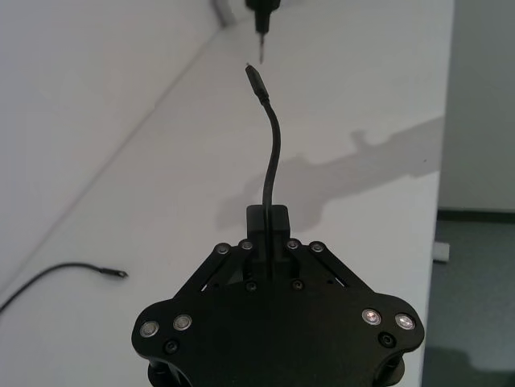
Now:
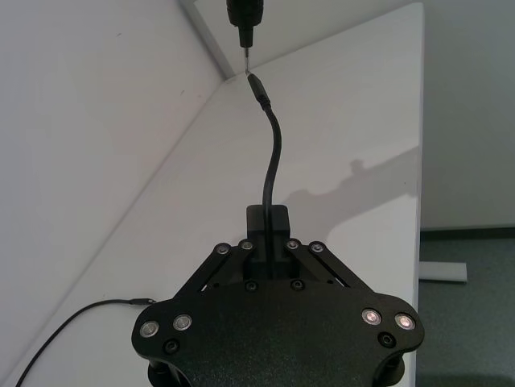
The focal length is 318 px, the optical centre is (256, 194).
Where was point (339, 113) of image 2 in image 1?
[347, 75]
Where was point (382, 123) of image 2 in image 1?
[395, 91]
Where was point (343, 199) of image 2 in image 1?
[345, 174]
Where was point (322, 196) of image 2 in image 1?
[321, 168]
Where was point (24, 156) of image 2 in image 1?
out of view
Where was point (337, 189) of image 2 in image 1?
[339, 162]
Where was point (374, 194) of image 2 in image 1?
[381, 171]
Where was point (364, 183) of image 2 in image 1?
[371, 157]
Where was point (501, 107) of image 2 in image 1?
out of view
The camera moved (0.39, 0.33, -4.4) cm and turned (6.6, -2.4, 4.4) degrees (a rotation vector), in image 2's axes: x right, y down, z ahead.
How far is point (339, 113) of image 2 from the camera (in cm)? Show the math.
Match in image 1: (347, 75)
Lens distortion: small
With the camera's turn undone = (347, 75) rotated by (-6.6, 2.4, -4.4) degrees = (350, 107)
Shift in x = 350 - 339 = 11 px
Pixels from centre = 350 - 256 = 94 px
Depth = (focal length · move right - pixels from centre · move ahead) / shift = (318 · 0.39 - 94 · (-4.4)) / 11 = (124.02 - (-413.6)) / 11 = 537.62 / 11 = 48.9 cm
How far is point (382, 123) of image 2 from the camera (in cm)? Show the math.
Match in image 1: (395, 91)
Lens distortion: small
With the camera's turn undone = (395, 91) rotated by (-6.6, 2.4, -4.4) degrees = (400, 118)
Shift in x = 400 - 382 = 18 px
Pixels from centre = 400 - 256 = 144 px
Depth = (focal length · move right - pixels from centre · move ahead) / shift = (318 · 0.39 - 144 · (-4.4)) / 18 = (124.02 - (-633.6)) / 18 = 757.62 / 18 = 42.1 cm
